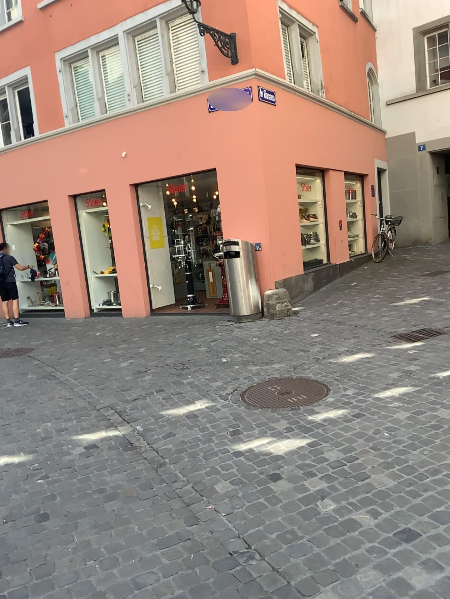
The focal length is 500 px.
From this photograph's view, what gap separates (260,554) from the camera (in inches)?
85.1

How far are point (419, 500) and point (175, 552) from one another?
1.16 metres

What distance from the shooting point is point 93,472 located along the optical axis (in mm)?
3119

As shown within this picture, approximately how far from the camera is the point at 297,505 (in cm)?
250

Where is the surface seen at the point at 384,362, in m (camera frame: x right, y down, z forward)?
(1.45, 0.60, 4.57)

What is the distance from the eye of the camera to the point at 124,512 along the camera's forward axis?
2609 millimetres

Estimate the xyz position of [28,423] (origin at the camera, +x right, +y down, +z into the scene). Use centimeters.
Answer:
(-165, 105, 418)

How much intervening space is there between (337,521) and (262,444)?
1.00 m

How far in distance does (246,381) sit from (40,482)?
2153 millimetres

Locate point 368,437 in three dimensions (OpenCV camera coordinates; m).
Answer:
(0.89, 0.88, 3.12)

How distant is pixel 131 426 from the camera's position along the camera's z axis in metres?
3.90

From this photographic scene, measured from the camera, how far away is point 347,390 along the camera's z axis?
4027 millimetres

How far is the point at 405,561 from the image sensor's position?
2002 millimetres

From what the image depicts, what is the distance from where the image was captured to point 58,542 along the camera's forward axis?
7.80 ft

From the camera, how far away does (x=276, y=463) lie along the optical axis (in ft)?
9.79

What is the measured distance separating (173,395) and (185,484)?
1.72m
